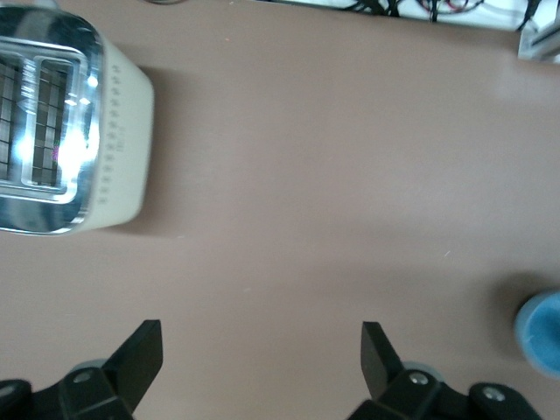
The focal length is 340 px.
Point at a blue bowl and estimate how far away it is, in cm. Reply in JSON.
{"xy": [537, 319], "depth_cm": 53.6}
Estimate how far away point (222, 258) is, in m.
0.561
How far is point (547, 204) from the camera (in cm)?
57.1
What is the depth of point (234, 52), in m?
0.542
